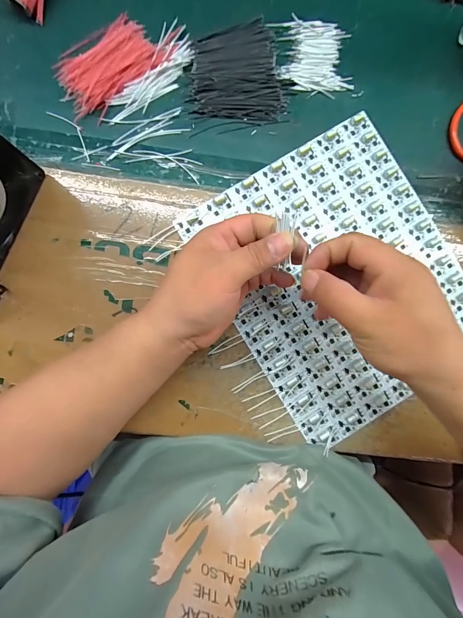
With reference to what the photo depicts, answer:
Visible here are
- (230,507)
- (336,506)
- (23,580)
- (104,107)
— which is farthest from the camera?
(104,107)

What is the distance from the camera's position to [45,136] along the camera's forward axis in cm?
31.1

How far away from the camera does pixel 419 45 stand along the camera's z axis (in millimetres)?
338

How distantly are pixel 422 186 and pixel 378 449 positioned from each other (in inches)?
11.62

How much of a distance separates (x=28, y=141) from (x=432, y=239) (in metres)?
0.441

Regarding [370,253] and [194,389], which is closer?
[370,253]

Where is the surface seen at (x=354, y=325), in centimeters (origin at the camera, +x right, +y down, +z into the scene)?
(8.1, 1.1, 19.7)

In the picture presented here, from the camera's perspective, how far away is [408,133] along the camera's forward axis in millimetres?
334

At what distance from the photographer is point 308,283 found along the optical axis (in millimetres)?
217

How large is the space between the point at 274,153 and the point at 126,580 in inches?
14.91

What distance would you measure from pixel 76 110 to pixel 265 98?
195mm

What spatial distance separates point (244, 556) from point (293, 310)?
0.704 feet

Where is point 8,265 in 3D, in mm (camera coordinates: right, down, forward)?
(-228, -44, 307)

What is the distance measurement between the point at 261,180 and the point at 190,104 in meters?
0.108

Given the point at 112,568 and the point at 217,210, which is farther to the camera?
the point at 217,210

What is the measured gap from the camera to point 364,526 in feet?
0.933

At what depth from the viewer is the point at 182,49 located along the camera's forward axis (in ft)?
1.021

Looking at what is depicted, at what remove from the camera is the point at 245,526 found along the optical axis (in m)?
0.239

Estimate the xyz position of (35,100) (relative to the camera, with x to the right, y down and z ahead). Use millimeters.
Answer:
(-203, -216, 311)

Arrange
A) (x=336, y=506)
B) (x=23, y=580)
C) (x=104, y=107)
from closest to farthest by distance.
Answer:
(x=23, y=580) < (x=336, y=506) < (x=104, y=107)

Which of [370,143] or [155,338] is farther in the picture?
[370,143]

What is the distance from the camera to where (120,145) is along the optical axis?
0.316 m

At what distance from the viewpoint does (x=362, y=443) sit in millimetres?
325
